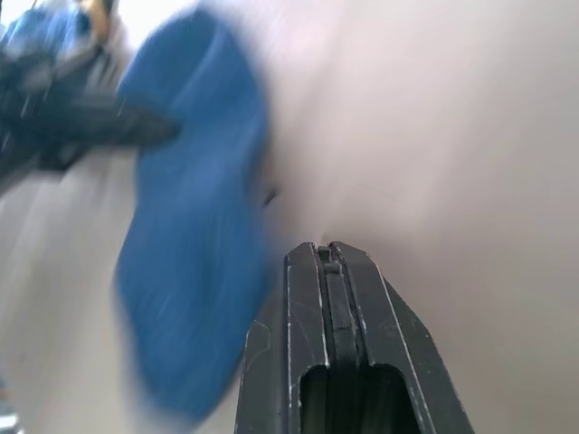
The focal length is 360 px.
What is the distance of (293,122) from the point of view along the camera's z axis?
0.412 feet

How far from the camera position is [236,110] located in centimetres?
13.5

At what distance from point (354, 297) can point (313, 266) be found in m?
0.01

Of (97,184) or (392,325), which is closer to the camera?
(392,325)

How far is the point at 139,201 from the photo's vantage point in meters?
0.15

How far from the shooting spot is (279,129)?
5.10 inches

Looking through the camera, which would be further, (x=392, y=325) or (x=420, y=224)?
(x=420, y=224)

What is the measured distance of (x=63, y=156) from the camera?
0.572 feet

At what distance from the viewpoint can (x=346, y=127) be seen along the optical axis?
11.0 cm

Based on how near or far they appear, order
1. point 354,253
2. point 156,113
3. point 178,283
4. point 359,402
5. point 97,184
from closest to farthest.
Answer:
point 359,402, point 354,253, point 178,283, point 156,113, point 97,184

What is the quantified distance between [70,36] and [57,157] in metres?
0.12

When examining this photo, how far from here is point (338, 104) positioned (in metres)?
0.11

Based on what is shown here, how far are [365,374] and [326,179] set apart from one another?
0.211 feet

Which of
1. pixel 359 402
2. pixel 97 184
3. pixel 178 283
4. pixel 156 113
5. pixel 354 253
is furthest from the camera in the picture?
pixel 97 184

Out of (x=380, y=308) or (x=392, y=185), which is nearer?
(x=380, y=308)

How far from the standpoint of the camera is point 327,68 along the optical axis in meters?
0.12

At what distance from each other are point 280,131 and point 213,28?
56mm

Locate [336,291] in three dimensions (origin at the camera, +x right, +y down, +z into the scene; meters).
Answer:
(0.010, 0.014, 0.068)

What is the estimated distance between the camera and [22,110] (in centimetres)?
15.3

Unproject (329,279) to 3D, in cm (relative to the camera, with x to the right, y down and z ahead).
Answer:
(0.9, 1.3, 7.1)

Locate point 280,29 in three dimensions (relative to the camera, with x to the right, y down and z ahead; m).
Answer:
(-0.002, -0.077, 0.145)

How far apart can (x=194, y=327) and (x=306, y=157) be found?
0.07m
